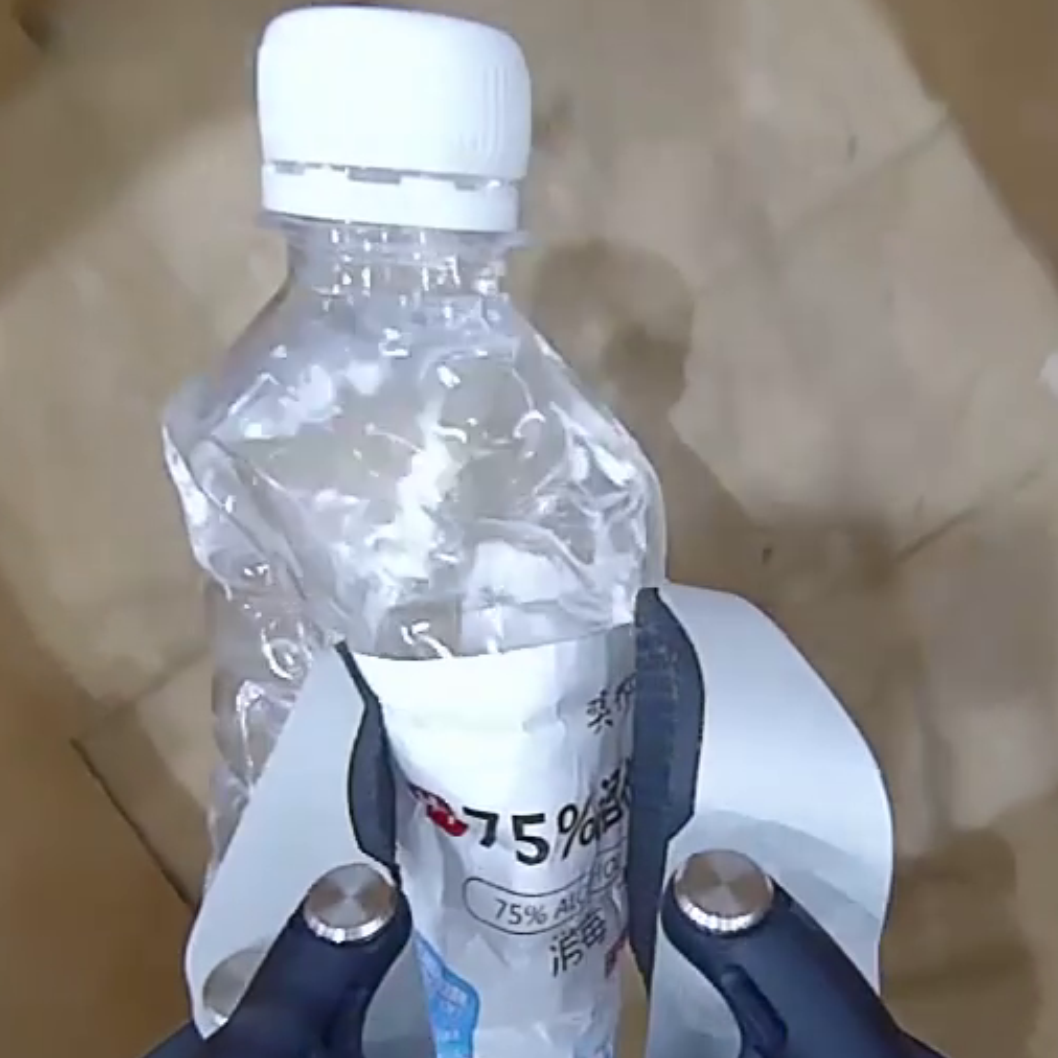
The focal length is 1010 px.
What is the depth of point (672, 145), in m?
0.185
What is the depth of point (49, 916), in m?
0.201
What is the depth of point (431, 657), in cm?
10.8
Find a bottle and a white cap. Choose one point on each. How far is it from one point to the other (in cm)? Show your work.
Bottle: at (396, 473), depth ≈ 10.6 cm
White cap: at (387, 113), depth ≈ 9.8 cm
Difference in the image plane ≈ 3.4 cm
Depth difference = 10.6 − 9.8 = 0.8 cm
Total distance = √(difference in the image plane² + depth difference²) = √(3.4² + 0.8²) = 3.5 cm
